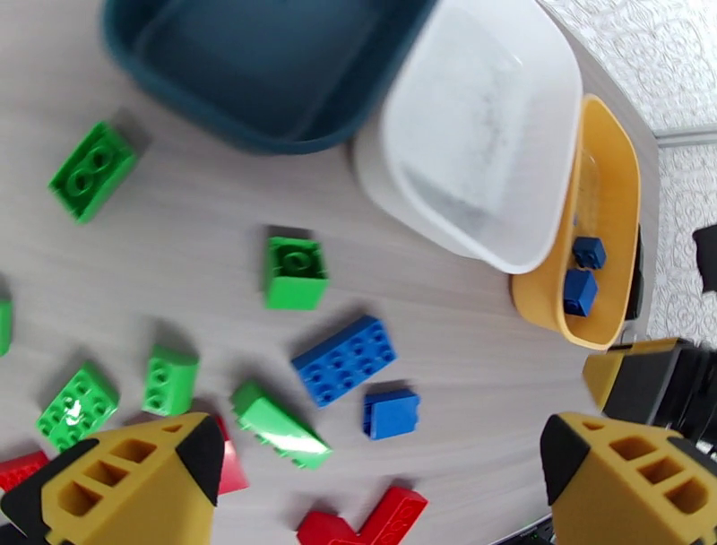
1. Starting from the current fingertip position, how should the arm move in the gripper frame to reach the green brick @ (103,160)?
left by 6 inches, then up by 2 inches, then forward by 4 inches
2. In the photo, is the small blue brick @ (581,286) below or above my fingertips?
above
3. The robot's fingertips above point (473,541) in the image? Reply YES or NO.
YES
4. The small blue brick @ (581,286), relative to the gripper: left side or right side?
right
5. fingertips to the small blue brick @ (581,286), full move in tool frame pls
right by 9 inches, then down by 4 inches, then forward by 9 inches
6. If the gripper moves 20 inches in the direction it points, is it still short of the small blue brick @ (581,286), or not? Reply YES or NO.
NO
